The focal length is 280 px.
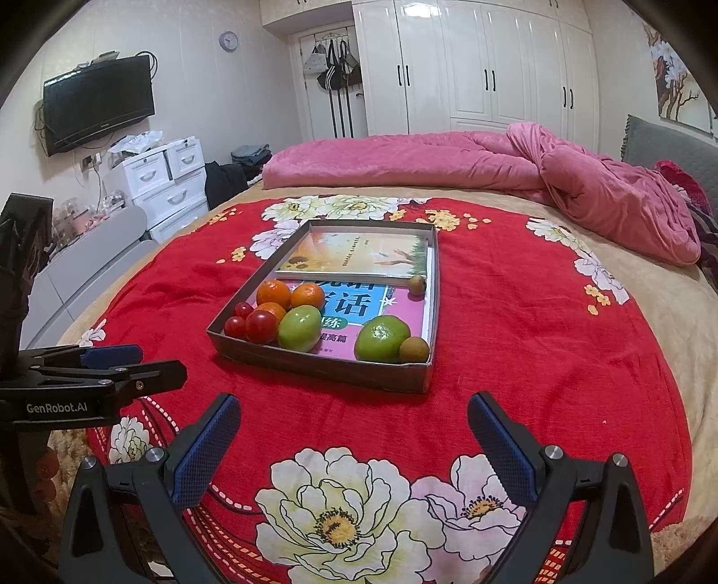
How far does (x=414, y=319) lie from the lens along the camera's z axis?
295mm

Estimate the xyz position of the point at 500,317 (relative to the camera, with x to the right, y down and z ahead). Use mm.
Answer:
(162, 4, 279)

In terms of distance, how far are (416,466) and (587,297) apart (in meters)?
0.31

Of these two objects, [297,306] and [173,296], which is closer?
[297,306]

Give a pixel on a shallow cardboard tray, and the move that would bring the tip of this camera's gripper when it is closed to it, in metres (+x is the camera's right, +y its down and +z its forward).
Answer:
(323, 366), offset (-0.028, 0.008, 0.102)

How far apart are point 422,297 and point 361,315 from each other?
7.9 centimetres

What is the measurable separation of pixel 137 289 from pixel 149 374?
0.42m

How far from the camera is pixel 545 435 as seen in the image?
0.546 feet

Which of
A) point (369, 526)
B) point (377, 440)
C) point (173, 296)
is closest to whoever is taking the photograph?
point (369, 526)

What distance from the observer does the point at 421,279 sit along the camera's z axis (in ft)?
1.03

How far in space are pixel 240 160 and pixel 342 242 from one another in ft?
7.03

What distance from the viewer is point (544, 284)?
305 mm

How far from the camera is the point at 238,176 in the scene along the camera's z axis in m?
1.55

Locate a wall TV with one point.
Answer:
[96, 101]

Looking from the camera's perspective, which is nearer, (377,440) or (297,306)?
(377,440)

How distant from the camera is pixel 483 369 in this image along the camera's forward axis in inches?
9.01

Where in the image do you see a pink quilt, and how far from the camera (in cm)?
(493, 165), 64.1 cm

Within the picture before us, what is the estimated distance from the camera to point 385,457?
18.3 cm

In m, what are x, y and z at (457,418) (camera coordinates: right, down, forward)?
(0.080, 0.082, 0.197)

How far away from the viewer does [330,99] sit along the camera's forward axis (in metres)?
2.61
